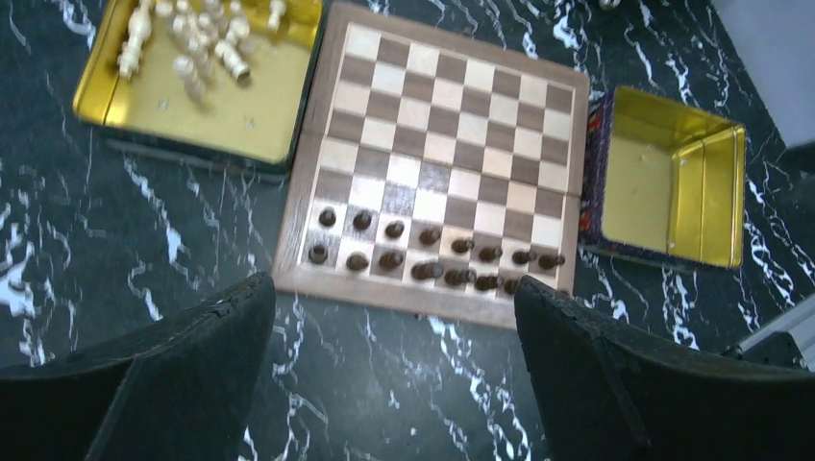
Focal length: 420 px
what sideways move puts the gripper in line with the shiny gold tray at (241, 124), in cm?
I'd say 14.7 cm to the left.
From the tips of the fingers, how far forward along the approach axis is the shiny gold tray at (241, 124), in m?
About 0.248 m.
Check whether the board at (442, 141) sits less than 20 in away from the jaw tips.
yep
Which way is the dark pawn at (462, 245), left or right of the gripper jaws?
right
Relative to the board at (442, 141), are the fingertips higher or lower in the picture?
In the picture, the fingertips appear lower than the board at (442, 141).
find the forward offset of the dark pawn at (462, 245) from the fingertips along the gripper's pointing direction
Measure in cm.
Estimated 16.0 cm.
